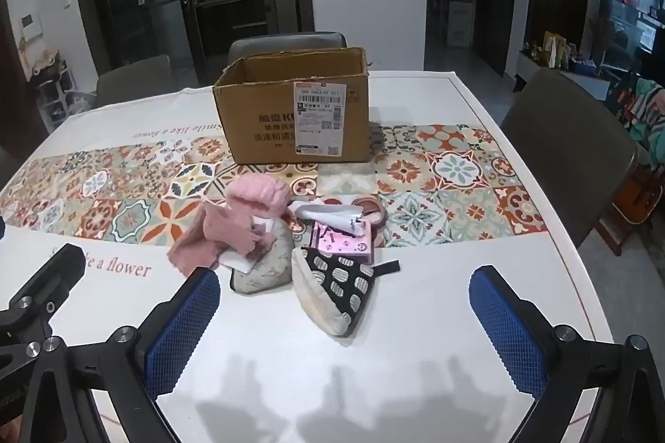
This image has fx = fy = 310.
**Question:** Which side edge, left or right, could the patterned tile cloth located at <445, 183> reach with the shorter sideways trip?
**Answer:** right

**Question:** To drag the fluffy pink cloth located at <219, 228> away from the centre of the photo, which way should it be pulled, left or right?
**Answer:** left

